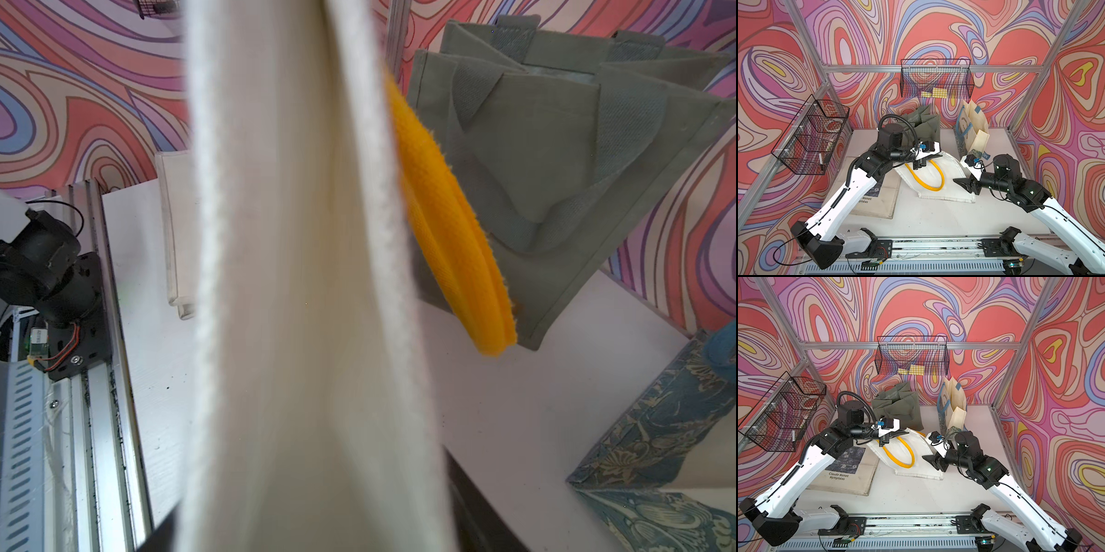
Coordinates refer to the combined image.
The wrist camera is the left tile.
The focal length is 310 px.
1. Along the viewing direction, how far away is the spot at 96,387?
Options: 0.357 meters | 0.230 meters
0.357 meters
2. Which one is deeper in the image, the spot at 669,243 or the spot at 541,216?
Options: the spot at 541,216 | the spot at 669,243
the spot at 669,243
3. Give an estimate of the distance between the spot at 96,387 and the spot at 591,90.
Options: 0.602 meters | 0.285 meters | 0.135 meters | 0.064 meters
0.602 meters
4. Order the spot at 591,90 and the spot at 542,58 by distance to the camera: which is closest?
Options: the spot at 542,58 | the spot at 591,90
the spot at 591,90
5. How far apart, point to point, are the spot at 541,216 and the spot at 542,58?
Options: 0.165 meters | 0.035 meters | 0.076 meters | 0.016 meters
0.165 meters
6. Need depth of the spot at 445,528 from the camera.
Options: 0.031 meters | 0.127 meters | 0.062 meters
0.062 meters
